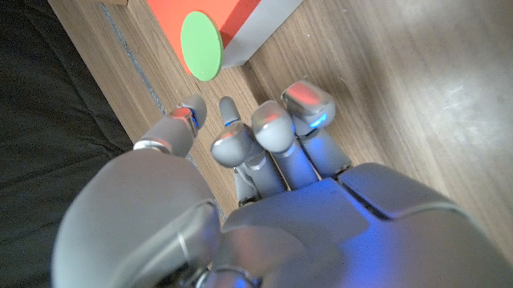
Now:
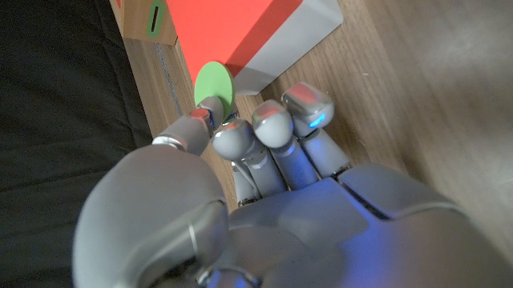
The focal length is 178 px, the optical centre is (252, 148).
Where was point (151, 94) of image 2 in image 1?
[106, 70]
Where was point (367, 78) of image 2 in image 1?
[348, 15]
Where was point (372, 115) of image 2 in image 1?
[353, 53]
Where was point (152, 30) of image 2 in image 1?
out of view
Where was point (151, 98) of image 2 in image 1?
[107, 75]
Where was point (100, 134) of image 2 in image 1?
[54, 125]
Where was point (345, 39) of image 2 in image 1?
out of view
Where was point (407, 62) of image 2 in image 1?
out of view
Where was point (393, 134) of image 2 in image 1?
[372, 68]
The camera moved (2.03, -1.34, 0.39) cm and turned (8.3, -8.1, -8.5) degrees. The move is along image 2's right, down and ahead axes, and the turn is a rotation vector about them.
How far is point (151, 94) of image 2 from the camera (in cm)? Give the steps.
Same point in image 1: (106, 70)
Lens distortion: small, but non-square pixels can throw off triangulation
Depth by eye ≈ 52.2 cm
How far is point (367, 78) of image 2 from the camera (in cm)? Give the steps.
Same point in image 1: (348, 15)
Lens distortion: small, but non-square pixels can throw off triangulation
Depth by eye ≈ 13.8 cm
